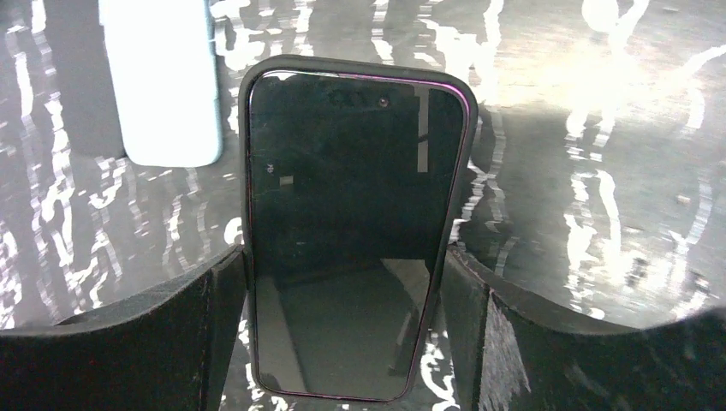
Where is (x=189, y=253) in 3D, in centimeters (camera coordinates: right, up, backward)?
(-12.5, -3.2, -26.6)

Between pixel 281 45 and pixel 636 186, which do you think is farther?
pixel 281 45

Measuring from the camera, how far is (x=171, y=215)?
0.870 feet

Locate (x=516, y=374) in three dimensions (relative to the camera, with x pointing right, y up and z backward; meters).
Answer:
(0.030, -0.033, -0.073)

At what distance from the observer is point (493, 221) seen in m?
0.178

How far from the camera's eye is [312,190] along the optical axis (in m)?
0.125

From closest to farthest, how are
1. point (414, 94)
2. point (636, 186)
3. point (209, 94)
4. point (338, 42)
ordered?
point (414, 94) → point (636, 186) → point (338, 42) → point (209, 94)

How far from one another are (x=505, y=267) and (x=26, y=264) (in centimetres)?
44.1

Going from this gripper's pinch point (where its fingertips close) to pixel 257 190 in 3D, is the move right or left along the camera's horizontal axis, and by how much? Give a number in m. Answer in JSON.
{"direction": "left", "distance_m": 0.028}

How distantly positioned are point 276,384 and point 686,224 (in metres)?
0.186

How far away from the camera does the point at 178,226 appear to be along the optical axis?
26.5cm

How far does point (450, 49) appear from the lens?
6.66 inches

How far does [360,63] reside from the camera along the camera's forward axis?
11.1cm

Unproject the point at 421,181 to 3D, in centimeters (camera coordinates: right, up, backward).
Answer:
(1.9, 0.9, -12.3)

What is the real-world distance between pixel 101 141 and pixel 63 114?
46 millimetres

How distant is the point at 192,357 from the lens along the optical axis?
93mm

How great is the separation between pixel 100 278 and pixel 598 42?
385 millimetres

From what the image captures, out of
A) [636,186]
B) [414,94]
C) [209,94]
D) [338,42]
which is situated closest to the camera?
[414,94]

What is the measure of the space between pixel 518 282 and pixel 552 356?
0.423 ft

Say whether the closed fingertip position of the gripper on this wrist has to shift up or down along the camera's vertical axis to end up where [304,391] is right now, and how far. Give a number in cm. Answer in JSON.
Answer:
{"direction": "down", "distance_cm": 6.6}

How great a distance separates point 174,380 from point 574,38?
0.181 meters

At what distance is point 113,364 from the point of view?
64 mm

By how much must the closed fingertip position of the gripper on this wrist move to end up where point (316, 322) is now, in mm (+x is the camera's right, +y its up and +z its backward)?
(-11, -28, -1)

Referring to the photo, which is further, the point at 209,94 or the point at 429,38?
the point at 209,94

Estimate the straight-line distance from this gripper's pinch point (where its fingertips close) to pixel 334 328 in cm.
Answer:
3.1

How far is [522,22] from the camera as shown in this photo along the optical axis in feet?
0.511

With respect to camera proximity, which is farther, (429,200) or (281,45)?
(281,45)
